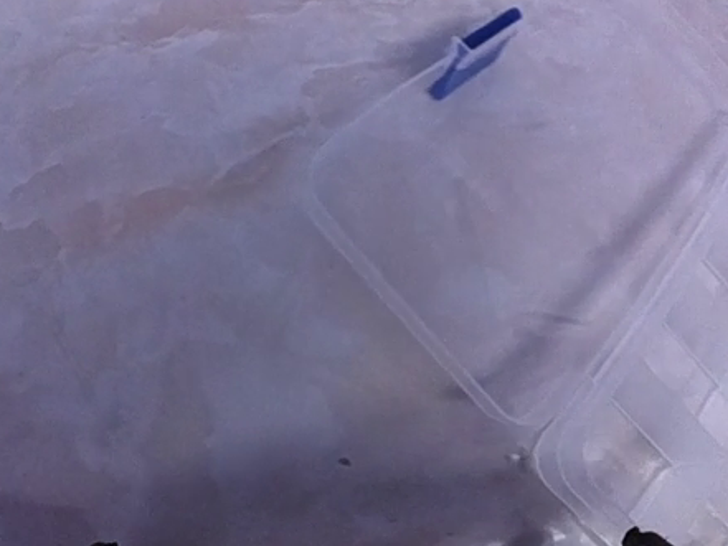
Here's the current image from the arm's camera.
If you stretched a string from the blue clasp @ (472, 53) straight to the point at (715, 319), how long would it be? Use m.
0.093 m
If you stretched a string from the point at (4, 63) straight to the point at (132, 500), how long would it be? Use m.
0.114 m
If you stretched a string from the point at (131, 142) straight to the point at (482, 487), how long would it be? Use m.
0.107 m
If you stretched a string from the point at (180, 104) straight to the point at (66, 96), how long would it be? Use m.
0.030 m
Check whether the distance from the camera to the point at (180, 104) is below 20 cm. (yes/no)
yes
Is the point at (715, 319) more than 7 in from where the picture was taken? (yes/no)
no
